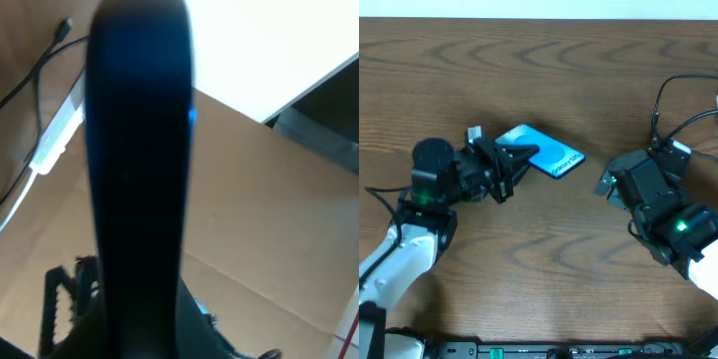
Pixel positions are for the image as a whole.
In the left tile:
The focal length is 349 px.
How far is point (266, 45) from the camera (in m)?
0.663
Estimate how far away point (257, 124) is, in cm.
96.7
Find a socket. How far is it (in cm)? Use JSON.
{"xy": [59, 140], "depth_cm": 51.7}
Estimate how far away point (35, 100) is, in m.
0.426
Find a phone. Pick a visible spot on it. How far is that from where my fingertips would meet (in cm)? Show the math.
Where the fingertips would meet: at (145, 290), depth ~ 9.5 cm
Phone: at (136, 135), depth ~ 4.5 cm
Forward = object depth - fingertip depth = 4.5 - 9.5 = -5.0 cm
Right of the fingertips ~ -0.1 cm
Down from the fingertips ~ -3.8 cm
Distance = sqrt(forward**2 + right**2 + down**2) = sqrt((-5.0)**2 + (-0.1)**2 + (-3.8)**2) = 6.3 cm
